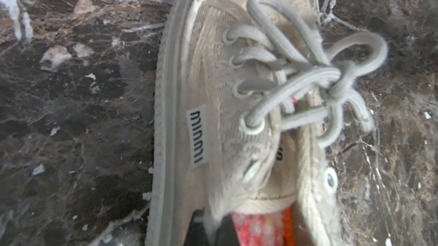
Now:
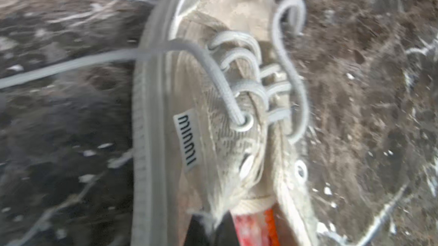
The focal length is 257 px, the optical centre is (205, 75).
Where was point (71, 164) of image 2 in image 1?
[135, 180]
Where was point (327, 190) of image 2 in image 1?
[388, 242]
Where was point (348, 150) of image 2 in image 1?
[416, 200]
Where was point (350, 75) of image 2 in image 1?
[427, 115]
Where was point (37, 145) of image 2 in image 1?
[106, 156]
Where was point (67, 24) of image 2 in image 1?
[141, 34]
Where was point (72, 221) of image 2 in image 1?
[132, 237]
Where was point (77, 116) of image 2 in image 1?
[143, 131]
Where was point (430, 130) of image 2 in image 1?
out of view
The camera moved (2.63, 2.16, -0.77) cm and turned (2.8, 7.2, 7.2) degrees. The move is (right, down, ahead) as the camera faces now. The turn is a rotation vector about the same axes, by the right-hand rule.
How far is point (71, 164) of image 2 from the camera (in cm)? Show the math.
Same point in image 1: (135, 180)
Lens distortion: small, but non-square pixels can throw off triangulation
Estimated depth ~ 14.8 cm
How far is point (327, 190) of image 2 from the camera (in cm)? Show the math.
Same point in image 1: (388, 242)
Lens distortion: small, but non-square pixels can throw off triangulation
Estimated depth ~ 21.2 cm
